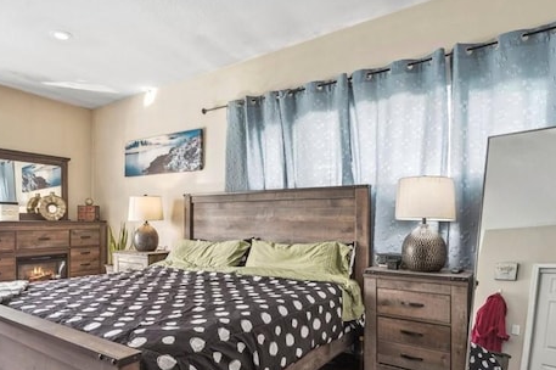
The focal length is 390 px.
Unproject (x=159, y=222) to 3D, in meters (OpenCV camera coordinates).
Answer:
(-1.40, 0.44, 4.47)

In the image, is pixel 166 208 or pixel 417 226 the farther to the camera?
pixel 166 208

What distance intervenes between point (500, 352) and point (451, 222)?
86cm

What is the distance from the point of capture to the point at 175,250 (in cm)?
362

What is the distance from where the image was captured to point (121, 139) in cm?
499

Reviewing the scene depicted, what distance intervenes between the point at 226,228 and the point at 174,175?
3.66 feet

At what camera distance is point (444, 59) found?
2826 mm

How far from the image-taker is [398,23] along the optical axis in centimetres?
311

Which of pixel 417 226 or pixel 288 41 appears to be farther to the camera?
pixel 288 41

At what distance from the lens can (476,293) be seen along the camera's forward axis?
2262 millimetres

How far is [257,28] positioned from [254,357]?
8.69 ft

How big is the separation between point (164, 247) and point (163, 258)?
39 centimetres

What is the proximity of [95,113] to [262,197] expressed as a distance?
3280 mm

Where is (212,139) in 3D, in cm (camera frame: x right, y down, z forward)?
(-70, -47, 408)

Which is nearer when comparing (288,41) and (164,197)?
(288,41)

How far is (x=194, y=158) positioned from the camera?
13.7ft

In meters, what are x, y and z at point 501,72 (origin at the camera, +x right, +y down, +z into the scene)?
(1.42, -0.71, 2.61)

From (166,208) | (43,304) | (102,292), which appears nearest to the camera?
(43,304)

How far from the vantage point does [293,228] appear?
128 inches

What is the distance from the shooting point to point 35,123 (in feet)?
15.5

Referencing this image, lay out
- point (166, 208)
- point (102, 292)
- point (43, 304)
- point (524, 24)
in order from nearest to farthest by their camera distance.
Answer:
point (43, 304) < point (102, 292) < point (524, 24) < point (166, 208)

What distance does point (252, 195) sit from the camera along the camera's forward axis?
3.52 meters

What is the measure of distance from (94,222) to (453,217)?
4.25 meters
